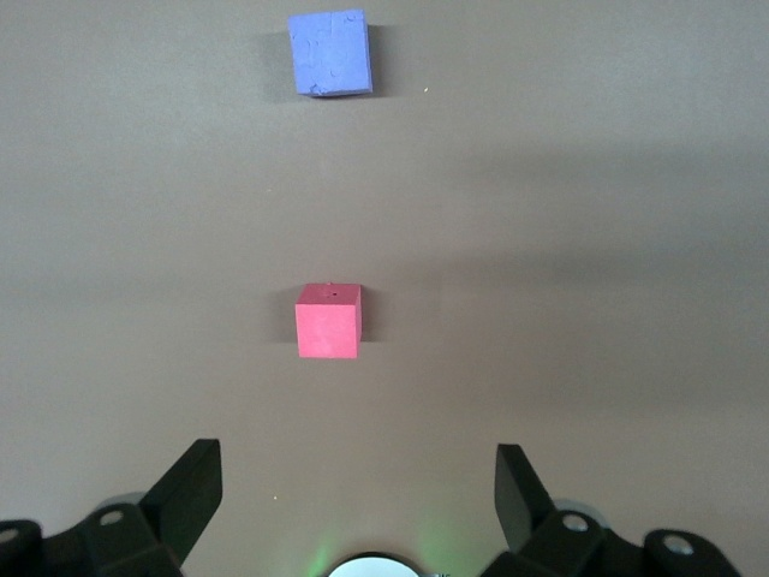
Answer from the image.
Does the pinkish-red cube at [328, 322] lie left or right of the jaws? Left, no doubt.
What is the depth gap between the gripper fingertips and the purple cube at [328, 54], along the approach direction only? Looks like 23.5 centimetres.
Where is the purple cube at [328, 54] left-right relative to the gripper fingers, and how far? 3.9 centimetres left or so.
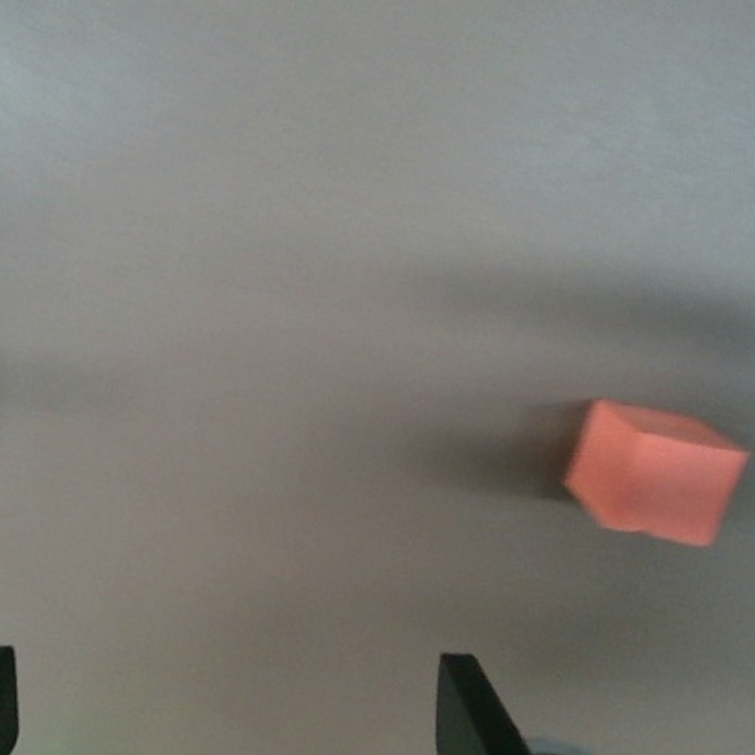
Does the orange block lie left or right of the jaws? Right, no doubt.
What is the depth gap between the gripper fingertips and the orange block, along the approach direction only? Looks like 22.7 centimetres.
